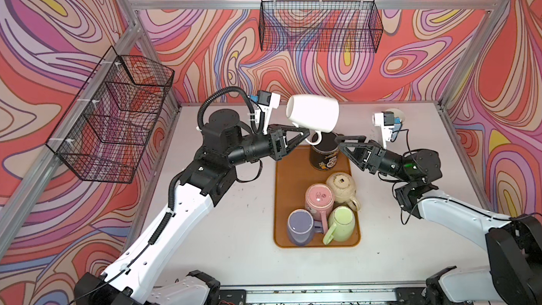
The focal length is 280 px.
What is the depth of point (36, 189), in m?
0.579
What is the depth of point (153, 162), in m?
1.090
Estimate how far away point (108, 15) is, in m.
0.840
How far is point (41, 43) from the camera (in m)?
0.615
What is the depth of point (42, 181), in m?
0.590
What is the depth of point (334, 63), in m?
1.123
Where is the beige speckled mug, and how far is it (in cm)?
(343, 185), 88.2 cm
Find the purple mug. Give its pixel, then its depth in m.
(301, 224), 0.812 m
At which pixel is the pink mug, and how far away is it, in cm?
(319, 197), 83.1 cm
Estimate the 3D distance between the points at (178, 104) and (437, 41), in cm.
108.7
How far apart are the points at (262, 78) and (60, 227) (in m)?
0.794
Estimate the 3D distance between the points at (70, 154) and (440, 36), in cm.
118.2
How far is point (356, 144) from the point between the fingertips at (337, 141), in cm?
5.8
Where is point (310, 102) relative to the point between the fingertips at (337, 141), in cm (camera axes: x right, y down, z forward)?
-7.0, -9.0, -5.8
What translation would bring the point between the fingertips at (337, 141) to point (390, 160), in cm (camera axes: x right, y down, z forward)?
12.1, 4.4, -2.0
